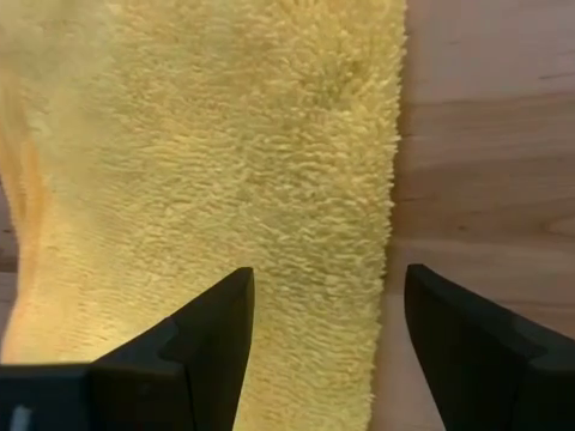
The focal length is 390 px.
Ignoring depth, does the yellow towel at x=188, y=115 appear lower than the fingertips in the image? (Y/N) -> N
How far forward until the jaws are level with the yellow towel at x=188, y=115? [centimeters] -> 2.9
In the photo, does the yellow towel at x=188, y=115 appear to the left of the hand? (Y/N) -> Y
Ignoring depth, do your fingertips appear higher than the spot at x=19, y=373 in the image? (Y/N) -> Y
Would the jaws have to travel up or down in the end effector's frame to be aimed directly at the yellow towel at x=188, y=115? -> up
